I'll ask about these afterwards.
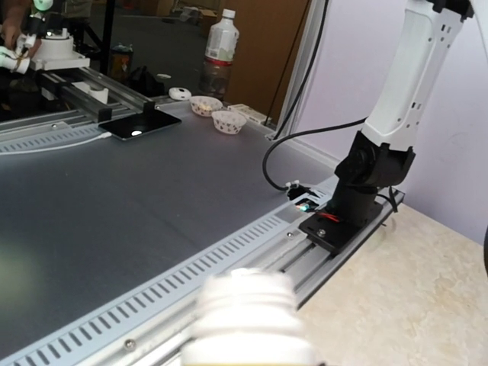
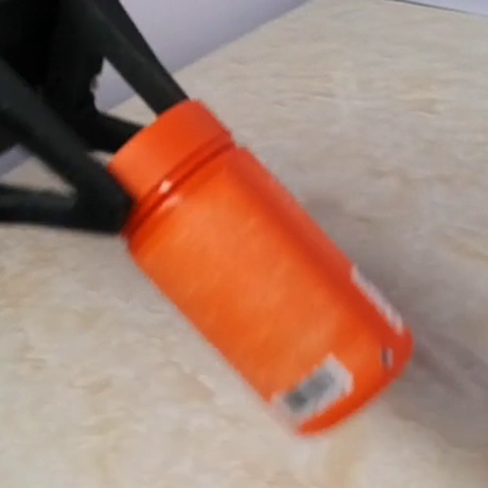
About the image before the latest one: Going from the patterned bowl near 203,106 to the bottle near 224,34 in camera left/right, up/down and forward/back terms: 1.7 inches to the right, 7.5 inches up and 2.1 inches forward.
